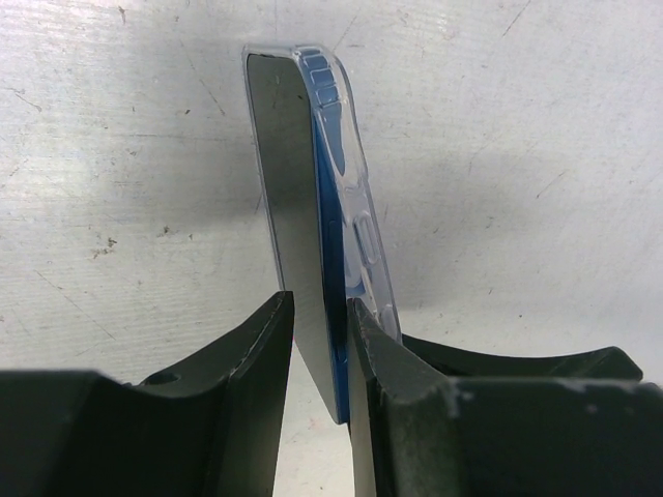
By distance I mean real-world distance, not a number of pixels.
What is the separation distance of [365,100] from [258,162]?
0.182ft

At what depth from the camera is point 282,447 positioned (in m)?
0.279

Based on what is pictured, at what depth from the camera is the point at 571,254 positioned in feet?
0.907

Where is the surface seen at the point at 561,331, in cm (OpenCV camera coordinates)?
(18.2, 6.2, 31.7)

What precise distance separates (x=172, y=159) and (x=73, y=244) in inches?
2.25

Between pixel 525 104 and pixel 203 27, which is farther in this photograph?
pixel 525 104

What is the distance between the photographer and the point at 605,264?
0.964 feet

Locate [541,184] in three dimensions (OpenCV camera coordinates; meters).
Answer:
(0.125, -0.040, 0.239)

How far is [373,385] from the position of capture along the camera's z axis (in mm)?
68

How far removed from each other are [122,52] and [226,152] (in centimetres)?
5.2

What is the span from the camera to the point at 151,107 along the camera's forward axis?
0.159 metres

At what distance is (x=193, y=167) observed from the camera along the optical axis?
175mm

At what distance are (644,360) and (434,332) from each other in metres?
0.262

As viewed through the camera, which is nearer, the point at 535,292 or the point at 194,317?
the point at 194,317

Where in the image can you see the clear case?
(357,207)

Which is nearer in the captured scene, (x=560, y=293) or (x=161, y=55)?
(x=161, y=55)

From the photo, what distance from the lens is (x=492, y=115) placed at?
0.680ft

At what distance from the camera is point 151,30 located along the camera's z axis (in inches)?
5.82
